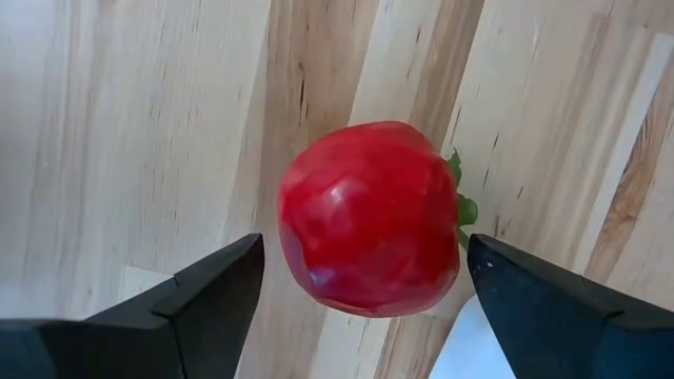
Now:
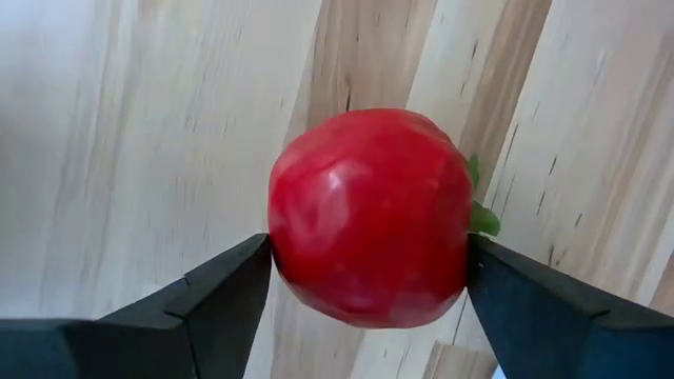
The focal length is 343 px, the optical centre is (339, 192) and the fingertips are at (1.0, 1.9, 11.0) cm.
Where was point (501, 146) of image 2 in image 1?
[447, 125]
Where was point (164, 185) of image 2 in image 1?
[134, 173]
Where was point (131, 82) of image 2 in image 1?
[95, 76]
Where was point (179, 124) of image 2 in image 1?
[144, 115]
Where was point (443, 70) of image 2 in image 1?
[390, 55]
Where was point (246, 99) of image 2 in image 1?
[207, 88]
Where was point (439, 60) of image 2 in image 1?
[386, 46]
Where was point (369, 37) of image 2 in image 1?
[318, 26]
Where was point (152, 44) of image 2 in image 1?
[113, 40]
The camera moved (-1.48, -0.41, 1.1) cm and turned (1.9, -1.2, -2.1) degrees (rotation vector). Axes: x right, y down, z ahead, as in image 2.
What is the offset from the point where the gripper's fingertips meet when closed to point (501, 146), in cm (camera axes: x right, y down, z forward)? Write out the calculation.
Same point in image 1: (447, 125)
Lens distortion: small
With the camera's turn undone = (447, 125) rotated by (-1.9, 1.2, 2.1) degrees = (456, 140)
Parallax in x = 456 − 501 = -45 px
Pixels from centre = 456 − 339 = 117 px
Depth = (focal length × move right − pixels from centre × move ahead) / parallax = (343 × (-1.48) − 117 × 1.1) / (-45) = (-507.64 − 128.7) / (-45) = -636.34 / (-45) = 14.1 cm
Right of the camera = (x − centre x) × depth / focal length = (501 − 339) × 14.1 / 343 = 6.7 cm
Down from the camera = (y − centre y) × depth / focal length = (146 − 192) × 14.1 / 343 = -1.9 cm
Offset = (right, down, depth) − fingertips = (6.7, -1.9, 14.1) − (1.0, 1.9, 11.0) = (5.7, -3.8, 3.1) cm
If I closed now, would that point be between the fingertips? no
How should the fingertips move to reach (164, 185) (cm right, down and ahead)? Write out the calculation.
Same point in image 1: (134, 173)
Lens distortion: small, but there's too little parallax to triangulate reliably
Depth ≈ 14.3 cm
Right of the camera = (x − centre x) × depth / focal length = (164 − 339) × 14.3 / 343 = -7.3 cm
Down from the camera = (y − centre y) × depth / focal length = (185 − 192) × 14.3 / 343 = -0.3 cm
Offset = (right, down, depth) − fingertips = (-7.3, -0.3, 14.3) − (1.0, 1.9, 11.0) = (-8.3, -2.2, 3.3) cm
If I closed now, would that point be between the fingertips? no
